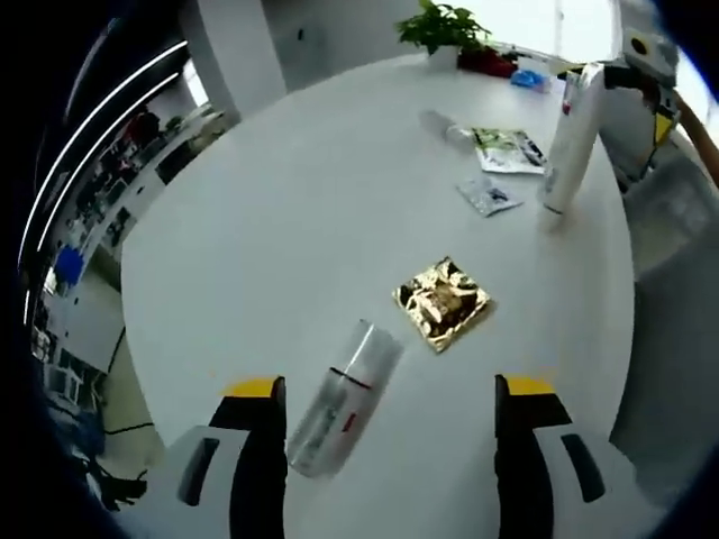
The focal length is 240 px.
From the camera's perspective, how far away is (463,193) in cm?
25.1

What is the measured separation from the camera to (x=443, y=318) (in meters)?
0.182

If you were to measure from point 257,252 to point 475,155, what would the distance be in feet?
1.049

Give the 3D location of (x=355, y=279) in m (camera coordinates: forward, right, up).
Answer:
(0.215, -0.024, -0.002)

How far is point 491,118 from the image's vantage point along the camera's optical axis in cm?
36.6

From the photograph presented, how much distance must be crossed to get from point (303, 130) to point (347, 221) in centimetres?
34.7

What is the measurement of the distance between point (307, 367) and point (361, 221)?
0.515 feet

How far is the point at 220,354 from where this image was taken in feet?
0.630

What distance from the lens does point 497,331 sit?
0.170m

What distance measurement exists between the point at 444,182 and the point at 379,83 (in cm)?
63.3

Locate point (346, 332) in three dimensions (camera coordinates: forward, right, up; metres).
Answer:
(0.190, -0.029, -0.046)

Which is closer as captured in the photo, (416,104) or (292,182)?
(292,182)

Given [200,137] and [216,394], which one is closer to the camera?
[216,394]

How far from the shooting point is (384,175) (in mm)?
290

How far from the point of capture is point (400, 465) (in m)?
0.130

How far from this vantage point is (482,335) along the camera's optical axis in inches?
6.74

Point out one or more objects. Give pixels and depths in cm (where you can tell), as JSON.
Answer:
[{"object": "tall white tube", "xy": [571, 140]}, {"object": "white round table", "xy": [281, 225], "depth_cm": 27.1}, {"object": "potted plant", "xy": [444, 25]}, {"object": "clear bottle", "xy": [343, 399]}, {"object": "small sachet", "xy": [489, 194], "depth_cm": 24.3}, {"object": "gold foil sachet", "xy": [442, 301], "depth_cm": 18.9}]

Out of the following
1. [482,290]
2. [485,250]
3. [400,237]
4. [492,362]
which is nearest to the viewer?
[492,362]
